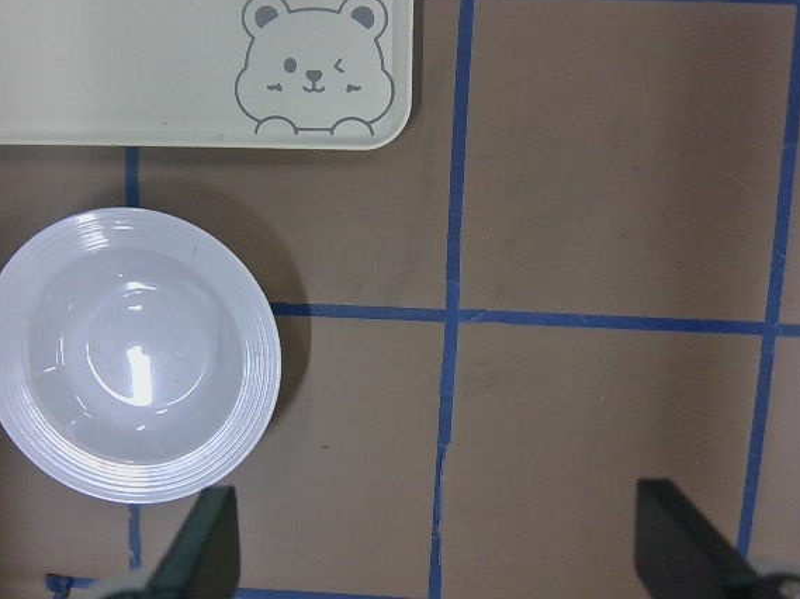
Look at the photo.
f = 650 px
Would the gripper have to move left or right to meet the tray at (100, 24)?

Left.

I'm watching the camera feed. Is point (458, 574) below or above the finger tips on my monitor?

Below.

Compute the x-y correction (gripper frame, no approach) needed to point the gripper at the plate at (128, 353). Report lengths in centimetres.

Left by 21.1 cm, down by 5.2 cm.

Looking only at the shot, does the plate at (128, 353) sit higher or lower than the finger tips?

Higher.

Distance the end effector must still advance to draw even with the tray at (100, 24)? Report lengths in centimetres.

33.8 cm.

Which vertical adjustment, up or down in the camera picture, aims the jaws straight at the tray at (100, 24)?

Up.

